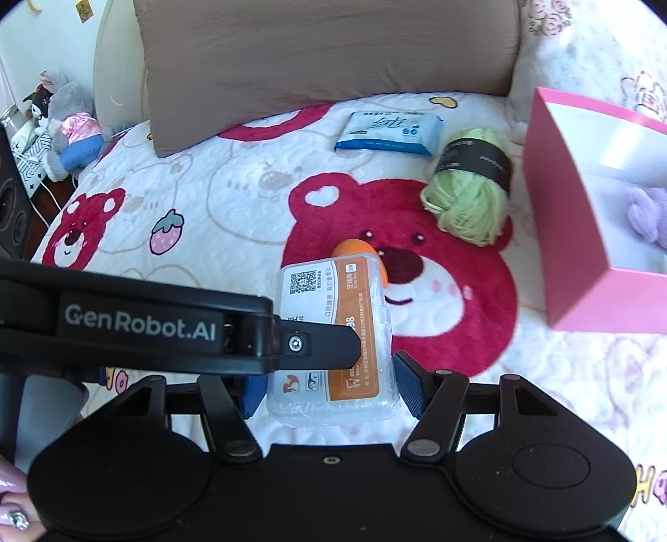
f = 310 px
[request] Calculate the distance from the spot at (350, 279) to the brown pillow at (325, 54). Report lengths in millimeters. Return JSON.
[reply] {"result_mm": 363}
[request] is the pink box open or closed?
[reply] open
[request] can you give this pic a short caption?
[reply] robot gripper at work on a bear-print bed
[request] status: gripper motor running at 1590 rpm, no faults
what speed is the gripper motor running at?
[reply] the gripper motor is running at 1590 rpm.
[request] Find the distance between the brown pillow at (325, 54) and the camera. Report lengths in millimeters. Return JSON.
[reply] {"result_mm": 331}
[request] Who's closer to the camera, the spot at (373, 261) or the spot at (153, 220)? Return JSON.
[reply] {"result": "spot at (373, 261)"}
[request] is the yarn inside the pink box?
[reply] no, it's on the bed
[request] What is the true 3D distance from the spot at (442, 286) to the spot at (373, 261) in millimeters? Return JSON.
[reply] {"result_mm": 134}
